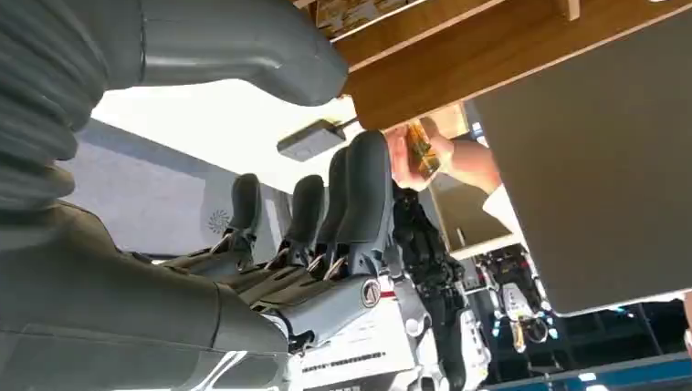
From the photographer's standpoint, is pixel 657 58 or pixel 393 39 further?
pixel 657 58

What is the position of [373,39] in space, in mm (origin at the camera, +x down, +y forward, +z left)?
(-64, 164, -12)

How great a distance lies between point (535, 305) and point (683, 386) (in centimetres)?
241.2

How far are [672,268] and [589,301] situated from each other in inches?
1.80

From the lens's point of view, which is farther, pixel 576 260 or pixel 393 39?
pixel 576 260

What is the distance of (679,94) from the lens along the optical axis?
252mm

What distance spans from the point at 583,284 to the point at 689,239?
0.196ft

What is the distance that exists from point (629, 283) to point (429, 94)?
6.28 inches

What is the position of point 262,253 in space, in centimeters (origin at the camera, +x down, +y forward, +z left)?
(22.1, 148.4, 31.4)

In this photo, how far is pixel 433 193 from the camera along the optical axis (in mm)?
2765

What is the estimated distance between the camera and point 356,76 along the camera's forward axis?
19.7 cm

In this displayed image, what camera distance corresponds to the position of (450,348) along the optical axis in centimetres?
186.9

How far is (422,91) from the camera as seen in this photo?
0.597 ft

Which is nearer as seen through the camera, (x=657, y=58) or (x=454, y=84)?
(x=454, y=84)

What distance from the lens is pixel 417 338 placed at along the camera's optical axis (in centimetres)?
183.6

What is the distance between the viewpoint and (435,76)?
0.595 feet

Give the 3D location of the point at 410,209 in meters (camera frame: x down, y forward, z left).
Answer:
(0.077, 2.199, -0.358)

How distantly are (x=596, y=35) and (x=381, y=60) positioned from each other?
0.090 m

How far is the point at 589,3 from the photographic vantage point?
159 millimetres

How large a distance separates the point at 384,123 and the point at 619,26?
0.321ft

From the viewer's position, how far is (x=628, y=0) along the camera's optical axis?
152 millimetres
